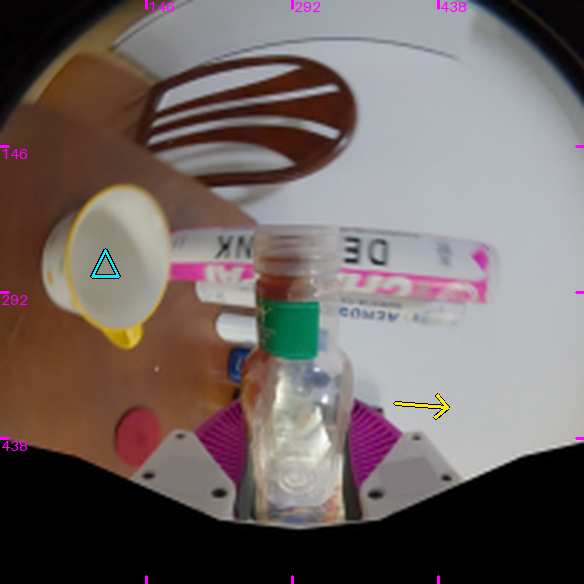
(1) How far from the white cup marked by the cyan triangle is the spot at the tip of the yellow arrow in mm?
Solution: 766
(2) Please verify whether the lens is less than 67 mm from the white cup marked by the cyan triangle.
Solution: No.
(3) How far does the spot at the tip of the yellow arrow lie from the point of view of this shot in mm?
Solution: 540
